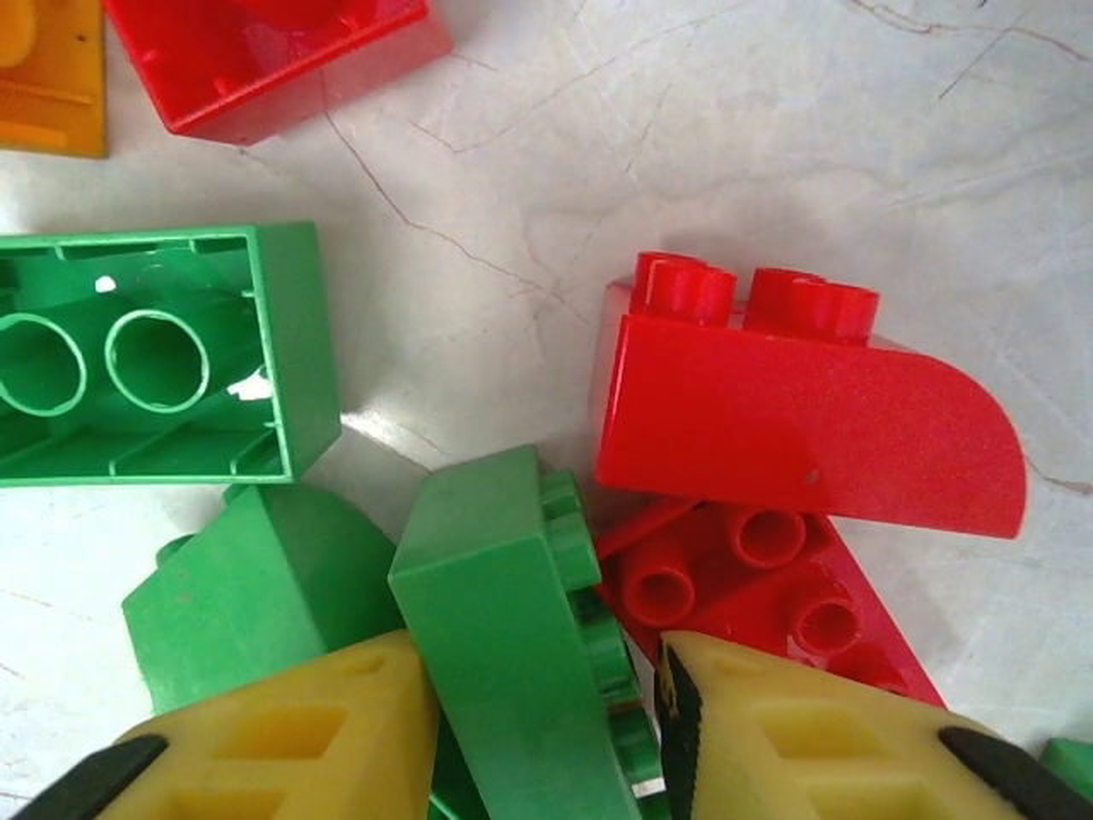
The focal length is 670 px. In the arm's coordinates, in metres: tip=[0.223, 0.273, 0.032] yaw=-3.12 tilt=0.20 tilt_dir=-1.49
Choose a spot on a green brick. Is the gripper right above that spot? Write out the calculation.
Green brick: pixel (279, 585)
Going straight down, the gripper lands at: (549, 665)
Gap right in the image: about -0.035 m
Gap up in the image: about 0.015 m
Image right, in the arm's axes = (cos(yaw), sin(yaw)) = (cos(-3.12), sin(-3.12)) = (-1.000, -0.022)
Image up, in the arm's axes = (-sin(yaw), cos(yaw)) = (0.022, -1.000)
Move = gap right * image right + gap up * image up = -0.035 * (-1.000, -0.022) + 0.015 * (0.022, -1.000) = (0.035, -0.014) m
Goal = tip + move = (0.223, 0.273) + (0.035, -0.014) = (0.258, 0.259) m
Length of the move = sqrt(0.035^2 + (-0.014)^2) = 0.038 m
Lined up (within 0.02 m)? 0.038 >= 0.02, so no
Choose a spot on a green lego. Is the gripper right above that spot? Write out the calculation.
Green lego: pixel (496, 568)
Going straight down, the gripper lands at: (549, 665)
Gap right in the image: about -0.006 m
Gap up in the image: about 0.023 m
Image right, in the arm's axes = (cos(yaw), sin(yaw)) = (cos(-3.12), sin(-3.12)) = (-1.000, -0.022)
Image up, in the arm's axes = (-sin(yaw), cos(yaw)) = (0.022, -1.000)
Move = gap right * image right + gap up * image up = -0.006 * (-1.000, -0.022) + 0.023 * (0.022, -1.000) = (0.007, -0.023) m
Goal = tip + move = (0.223, 0.273) + (0.007, -0.023) = (0.230, 0.250) m
Length of the move = sqrt(0.007^2 + (-0.023)^2) = 0.024 m
Lined up (within 0.02 m)? 0.024 >= 0.02, so no
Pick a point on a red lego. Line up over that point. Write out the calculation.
Red lego: pixel (764, 402)
Going straight down, the gripper lands at: (549, 665)
Gap right in the image: about 0.023 m
Gap up in the image: about 0.041 m
Image right, in the arm's axes = (cos(yaw), sin(yaw)) = (cos(-3.12), sin(-3.12)) = (-1.000, -0.022)
Image up, in the arm's axes = (-sin(yaw), cos(yaw)) = (0.022, -1.000)
Move = gap right * image right + gap up * image up = 0.023 * (-1.000, -0.022) + 0.041 * (0.022, -1.000) = (-0.022, -0.042) m
Goal = tip + move = (0.223, 0.273) + (-0.022, -0.042) = (0.201, 0.231) m
Length of the move = sqrt((-0.022)^2 + (-0.042)^2) = 0.047 m
Lined up before the move (within 0.02 m)? 0.047 >= 0.02, so no
